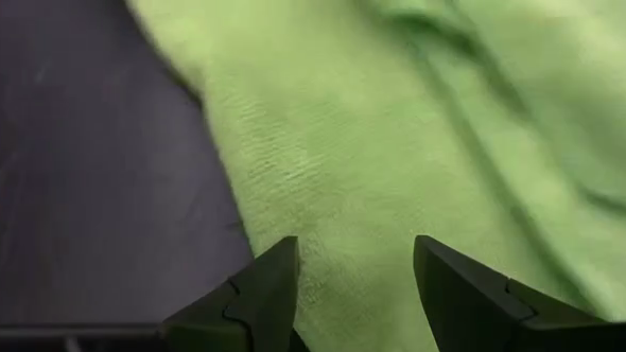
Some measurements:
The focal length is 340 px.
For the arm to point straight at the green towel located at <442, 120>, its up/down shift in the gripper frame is 3.6 centimeters up.
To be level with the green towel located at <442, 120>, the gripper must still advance 4.8 centimeters.
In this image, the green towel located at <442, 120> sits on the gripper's right.
